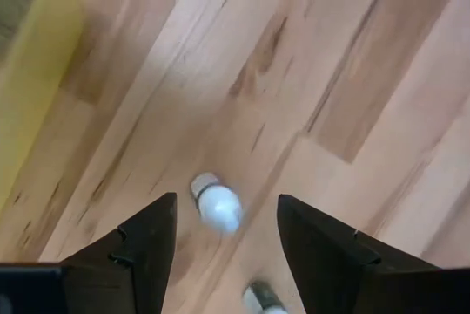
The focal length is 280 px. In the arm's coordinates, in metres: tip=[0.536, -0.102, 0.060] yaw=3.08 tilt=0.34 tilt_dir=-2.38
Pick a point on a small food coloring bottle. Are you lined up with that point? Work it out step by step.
Small food coloring bottle: pixel (216, 203)
Spot straight below the gripper: (228, 205)
Error right in the picture ≈ -0.004 m
Error up in the picture ≈ 0.000 m
Picture right, in the arm's axes = (cos(yaw), sin(yaw)) = (cos(3.08), sin(3.08)) = (-0.998, 0.062)
Picture up, in the arm's axes = (-sin(yaw), cos(yaw)) = (-0.062, -0.998)
Move = error right · picture right + error up · picture up = -0.004 · (-0.998, 0.062) + 0.000 · (-0.062, -0.998) = (0.004, 0.000) m
Goal = tip + move = (0.536, -0.102) + (0.004, 0.000) = (0.540, -0.102) m
Distance to move = √(0.004² + 0.000²) = 0.004 m
Lined up (within 0.02 m)? 0.004 < 0.02, so yes
